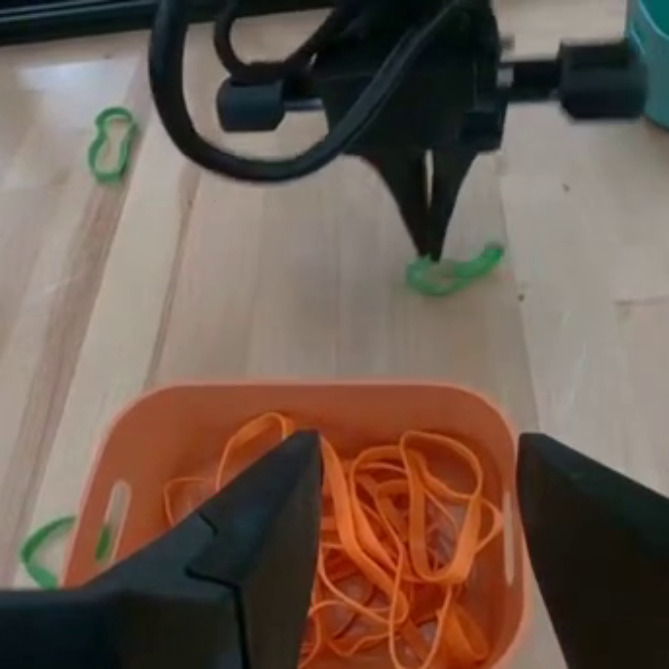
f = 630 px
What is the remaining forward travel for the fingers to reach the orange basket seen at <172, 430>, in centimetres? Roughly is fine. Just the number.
14
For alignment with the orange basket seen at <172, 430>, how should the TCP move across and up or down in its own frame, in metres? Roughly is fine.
left 0.09, then down 0.07
